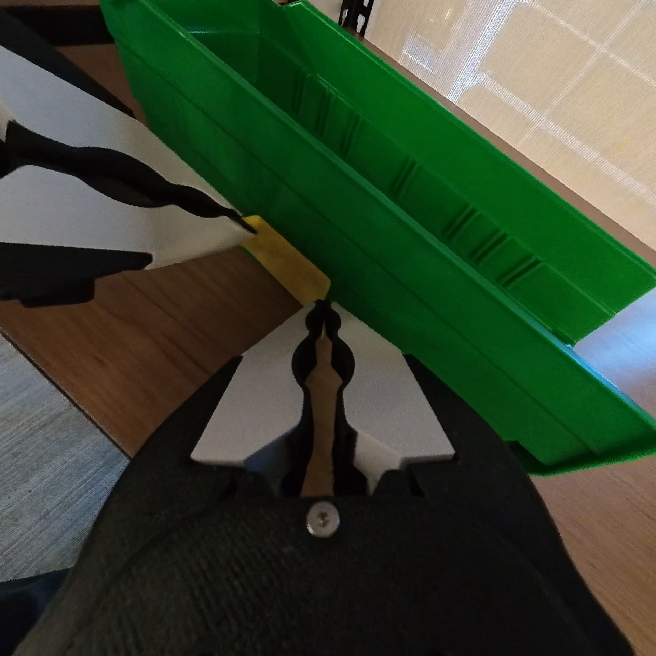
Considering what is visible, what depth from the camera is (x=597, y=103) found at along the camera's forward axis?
14.27 inches

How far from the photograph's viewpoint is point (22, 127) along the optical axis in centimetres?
8.3

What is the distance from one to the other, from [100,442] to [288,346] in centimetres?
134.8

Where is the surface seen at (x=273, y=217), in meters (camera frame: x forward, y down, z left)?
(0.140, -0.057, 0.028)

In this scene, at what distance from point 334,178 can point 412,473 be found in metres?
0.10

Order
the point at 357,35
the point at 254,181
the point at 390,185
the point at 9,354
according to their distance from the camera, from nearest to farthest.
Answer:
1. the point at 254,181
2. the point at 390,185
3. the point at 357,35
4. the point at 9,354

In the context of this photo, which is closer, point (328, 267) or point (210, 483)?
point (210, 483)

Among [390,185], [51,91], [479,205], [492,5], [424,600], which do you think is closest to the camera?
[424,600]

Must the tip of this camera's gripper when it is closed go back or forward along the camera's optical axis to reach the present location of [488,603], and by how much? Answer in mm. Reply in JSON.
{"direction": "back", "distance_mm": 112}

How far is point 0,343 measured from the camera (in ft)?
3.61

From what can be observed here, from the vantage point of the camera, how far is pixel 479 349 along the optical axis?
10.5 cm

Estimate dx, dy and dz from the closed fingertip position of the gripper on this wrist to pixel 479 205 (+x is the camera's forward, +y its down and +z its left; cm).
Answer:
(0.8, -5.8, -9.0)

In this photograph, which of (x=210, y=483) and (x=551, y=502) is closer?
(x=210, y=483)

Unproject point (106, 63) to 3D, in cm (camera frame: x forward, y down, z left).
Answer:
(23.9, -23.0, 19.2)

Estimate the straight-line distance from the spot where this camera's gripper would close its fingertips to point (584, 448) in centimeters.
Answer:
12.3

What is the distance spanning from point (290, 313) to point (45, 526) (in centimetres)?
134.3

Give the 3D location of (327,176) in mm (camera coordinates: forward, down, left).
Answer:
(101, -56, 0)

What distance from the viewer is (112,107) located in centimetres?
10.3

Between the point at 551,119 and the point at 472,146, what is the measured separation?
402 mm

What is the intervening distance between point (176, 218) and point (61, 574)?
0.70m

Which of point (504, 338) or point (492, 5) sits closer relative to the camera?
point (504, 338)

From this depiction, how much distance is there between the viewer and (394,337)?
137 mm

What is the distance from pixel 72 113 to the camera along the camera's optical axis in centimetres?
9.3

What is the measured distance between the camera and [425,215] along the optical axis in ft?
0.59

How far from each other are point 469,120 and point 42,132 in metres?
0.54

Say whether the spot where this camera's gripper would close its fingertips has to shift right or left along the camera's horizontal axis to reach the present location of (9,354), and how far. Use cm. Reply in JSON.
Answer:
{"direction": "left", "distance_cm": 126.2}

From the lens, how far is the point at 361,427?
7.1cm
